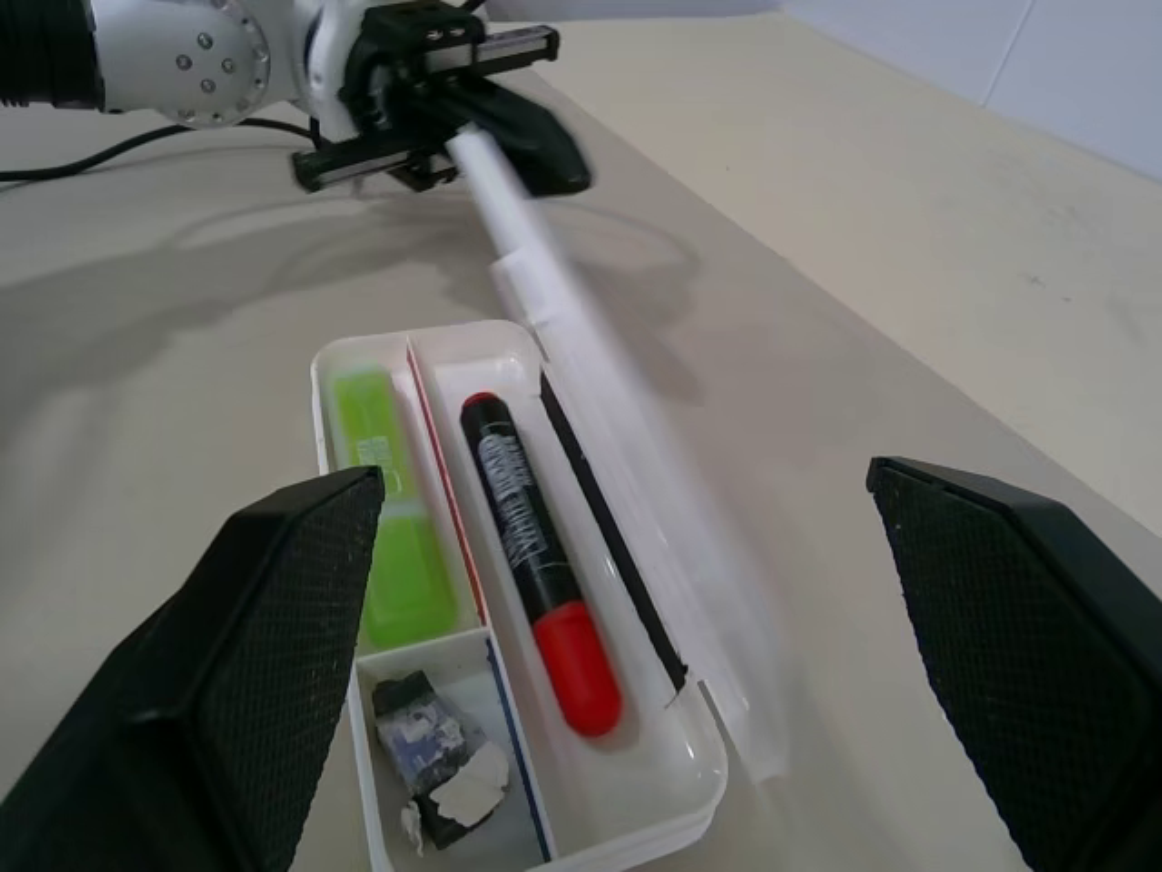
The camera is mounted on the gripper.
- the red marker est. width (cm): 2
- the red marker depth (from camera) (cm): 22
